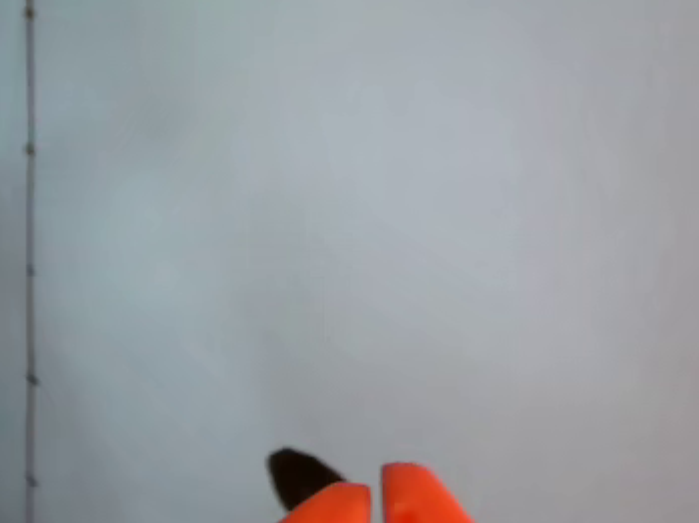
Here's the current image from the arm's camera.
**How far back from the lens is the surface at (495, 139)?
[A] 61 mm
[B] 118 mm**
[B]

**Which of the two, the surface at (467, 215) or the surface at (305, 253), is further from the camera?
[A] the surface at (467, 215)
[B] the surface at (305, 253)**
[B]

**Checking: how far is the surface at (305, 253) from the surface at (495, 139)?
[A] 23 mm
[B] 50 mm
[C] 107 mm
[D] 231 mm**
[B]

**What depth would a depth sensor at the camera report for the surface at (313, 211)?
[A] 294 mm
[B] 144 mm
[C] 71 mm
[D] 35 mm**
[B]

**the depth at the surface at (445, 185)?
[A] 230 mm
[B] 421 mm
[C] 68 mm
[D] 125 mm**
[D]

**Distance of the surface at (419, 183) from the lens?
[A] 128 mm
[B] 261 mm
[C] 531 mm**
[A]

**If you stretched a string from the surface at (445, 185) straight to the surface at (467, 215), how long would it be (millimetres)? A rough figure will do.**
7 mm

**What depth would a depth sensor at the camera report for the surface at (453, 235)?
[A] 266 mm
[B] 127 mm
[C] 184 mm
[D] 88 mm**
[B]

